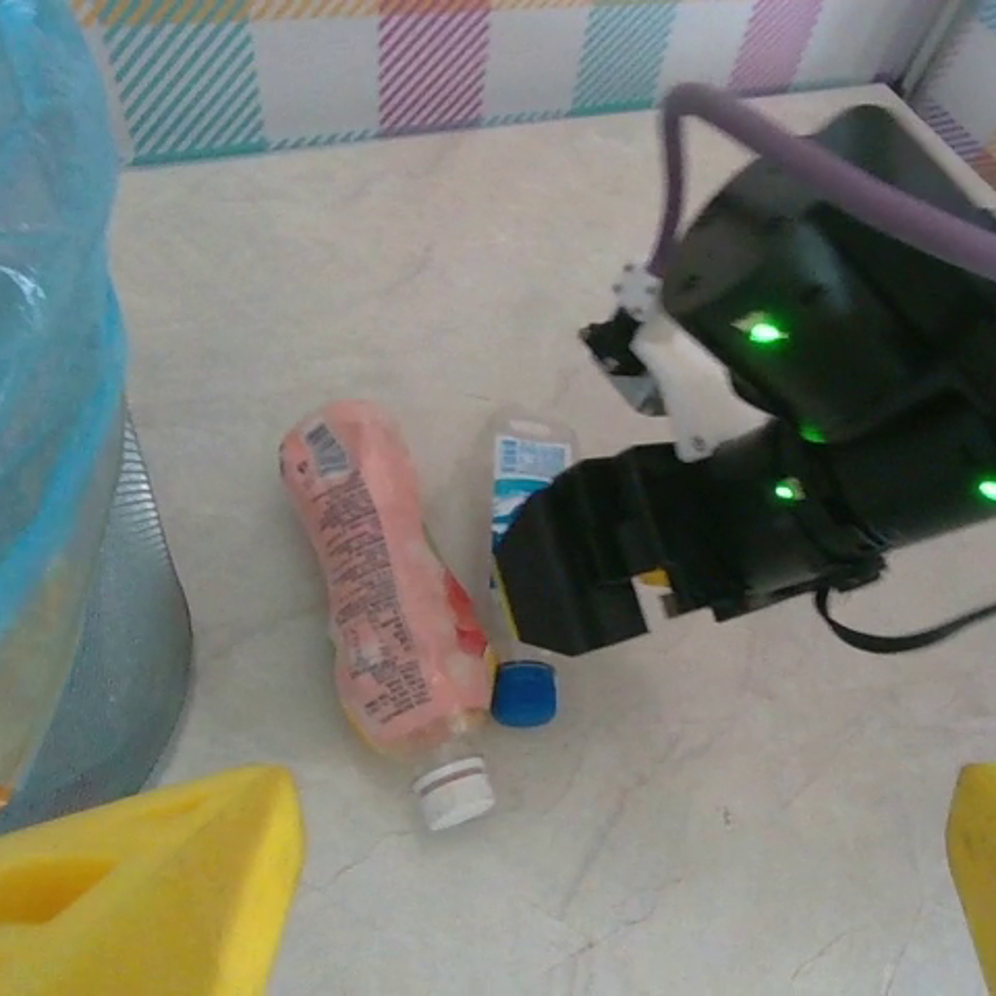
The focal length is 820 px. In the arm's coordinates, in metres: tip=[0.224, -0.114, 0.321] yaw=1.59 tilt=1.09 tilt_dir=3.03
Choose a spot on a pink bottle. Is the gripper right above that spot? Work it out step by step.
Pink bottle: at (372, 592)
Where the gripper would land: below the image
Offset right in the image ≈ -0.052 m
Offset up in the image ≈ 0.150 m
Image right, in the arm's axes = (cos(yaw), sin(yaw)) = (cos(1.59), sin(1.59)) = (-0.019, 1.000)
Image up, in the arm's axes = (-sin(yaw), cos(yaw)) = (-1.000, -0.019)
Move = offset right × image right + offset up × image up = -0.052 × (-0.019, 1.000) + 0.150 × (-1.000, -0.019) = (-0.149, -0.055) m
Target = tip + move = (0.224, -0.114) + (-0.149, -0.055) = (0.075, -0.169) m
Distance to move = √((-0.149)² + (-0.055)²) = 0.159 m
Lined up (within 0.02 m)? 0.159 ≥ 0.02, so no
